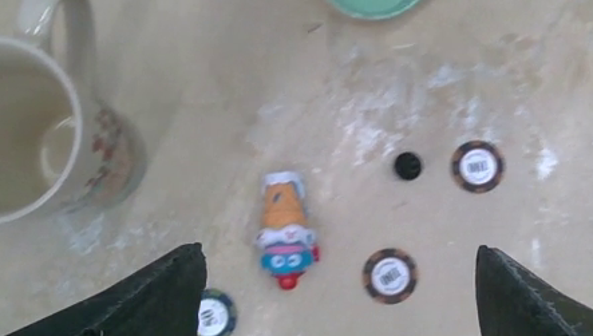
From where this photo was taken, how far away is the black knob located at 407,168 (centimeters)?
41.7 centimeters.
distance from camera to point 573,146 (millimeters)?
418 millimeters.
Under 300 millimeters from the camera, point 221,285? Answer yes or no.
No.
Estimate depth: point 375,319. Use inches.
16.3 inches.
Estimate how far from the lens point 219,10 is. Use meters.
0.440 meters.
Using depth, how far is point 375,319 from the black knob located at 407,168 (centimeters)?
11.2 centimeters.
